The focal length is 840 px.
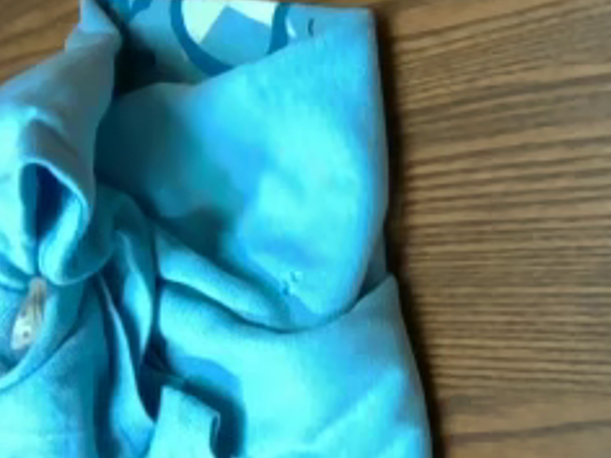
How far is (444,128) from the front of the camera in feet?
0.819

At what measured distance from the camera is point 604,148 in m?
0.217

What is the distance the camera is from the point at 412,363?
262mm

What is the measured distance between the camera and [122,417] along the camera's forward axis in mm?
288

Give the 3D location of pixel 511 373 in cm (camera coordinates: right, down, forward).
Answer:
(6.2, 4.3, 24.8)

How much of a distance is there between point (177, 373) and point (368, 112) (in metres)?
0.111

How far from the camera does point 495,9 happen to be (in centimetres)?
23.1

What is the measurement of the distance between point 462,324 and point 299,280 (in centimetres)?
5.2

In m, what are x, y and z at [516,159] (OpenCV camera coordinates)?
(0.061, -0.020, 0.235)

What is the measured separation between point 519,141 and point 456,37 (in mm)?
36

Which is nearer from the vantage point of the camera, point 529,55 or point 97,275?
point 529,55

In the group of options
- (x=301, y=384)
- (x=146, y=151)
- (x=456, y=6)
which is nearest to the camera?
(x=456, y=6)

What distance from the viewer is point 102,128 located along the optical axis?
298 millimetres

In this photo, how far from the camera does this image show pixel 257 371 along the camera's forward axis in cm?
27.4

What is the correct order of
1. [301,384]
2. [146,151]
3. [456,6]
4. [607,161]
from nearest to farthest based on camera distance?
[607,161], [456,6], [301,384], [146,151]

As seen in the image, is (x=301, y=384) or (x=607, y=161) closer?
(x=607, y=161)

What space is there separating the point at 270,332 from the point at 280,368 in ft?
0.039

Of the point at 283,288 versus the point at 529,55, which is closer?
the point at 529,55

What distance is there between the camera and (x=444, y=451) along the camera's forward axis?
27.1 centimetres

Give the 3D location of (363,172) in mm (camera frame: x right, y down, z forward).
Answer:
(18, -17, 250)

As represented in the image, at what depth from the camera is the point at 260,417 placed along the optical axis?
0.910 feet

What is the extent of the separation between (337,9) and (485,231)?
8.6cm

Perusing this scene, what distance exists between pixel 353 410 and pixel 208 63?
12.7 centimetres
